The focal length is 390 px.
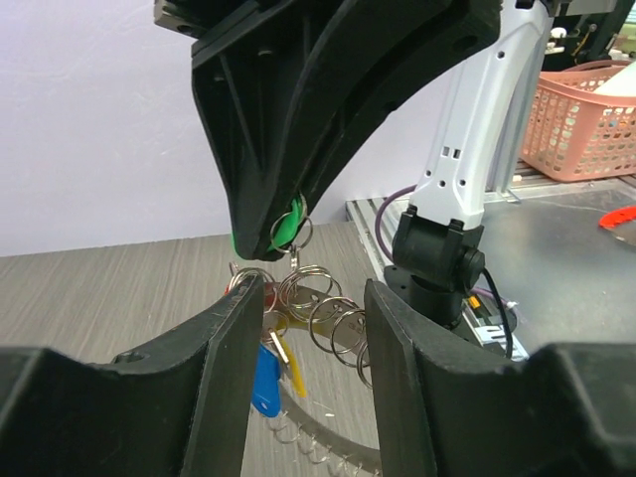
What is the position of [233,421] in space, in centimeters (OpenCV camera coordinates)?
(-2.1, 4.4, 9.4)

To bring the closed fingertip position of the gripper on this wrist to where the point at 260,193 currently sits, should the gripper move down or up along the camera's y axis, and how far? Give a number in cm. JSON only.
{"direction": "up", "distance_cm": 3.5}

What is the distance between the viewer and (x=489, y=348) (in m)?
0.43

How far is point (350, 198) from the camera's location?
739mm

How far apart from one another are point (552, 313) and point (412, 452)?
48.7 centimetres

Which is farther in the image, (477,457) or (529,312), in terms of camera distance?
(529,312)

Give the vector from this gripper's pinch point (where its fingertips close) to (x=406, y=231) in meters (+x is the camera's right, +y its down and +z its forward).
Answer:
(0.093, -0.026, 0.248)

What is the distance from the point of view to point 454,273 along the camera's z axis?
383 millimetres

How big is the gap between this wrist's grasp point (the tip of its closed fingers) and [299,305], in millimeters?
21

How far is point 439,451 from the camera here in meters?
0.07

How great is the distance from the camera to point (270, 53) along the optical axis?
132 mm

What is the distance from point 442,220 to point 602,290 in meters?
0.30

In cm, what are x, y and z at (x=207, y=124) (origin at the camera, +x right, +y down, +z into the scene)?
(-4.4, -4.6, 15.3)

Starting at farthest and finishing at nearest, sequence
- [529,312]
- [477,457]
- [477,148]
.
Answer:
[529,312], [477,148], [477,457]

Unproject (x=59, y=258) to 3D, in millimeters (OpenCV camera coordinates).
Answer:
(-418, 30, 622)

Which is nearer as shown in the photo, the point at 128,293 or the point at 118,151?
the point at 128,293

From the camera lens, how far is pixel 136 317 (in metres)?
0.50

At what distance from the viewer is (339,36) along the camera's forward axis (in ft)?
0.33

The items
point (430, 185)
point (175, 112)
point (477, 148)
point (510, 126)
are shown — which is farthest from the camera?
point (510, 126)

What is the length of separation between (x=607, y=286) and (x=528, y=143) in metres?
0.40

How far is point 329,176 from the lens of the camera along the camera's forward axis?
14.8cm

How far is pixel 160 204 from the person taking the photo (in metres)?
0.67

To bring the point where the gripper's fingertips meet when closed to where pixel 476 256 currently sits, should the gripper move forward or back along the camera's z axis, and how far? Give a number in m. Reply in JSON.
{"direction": "forward", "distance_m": 0.229}

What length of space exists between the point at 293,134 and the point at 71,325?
506mm

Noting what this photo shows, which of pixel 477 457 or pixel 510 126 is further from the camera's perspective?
pixel 510 126

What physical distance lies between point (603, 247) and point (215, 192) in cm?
62.2

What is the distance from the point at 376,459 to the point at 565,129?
0.68 metres
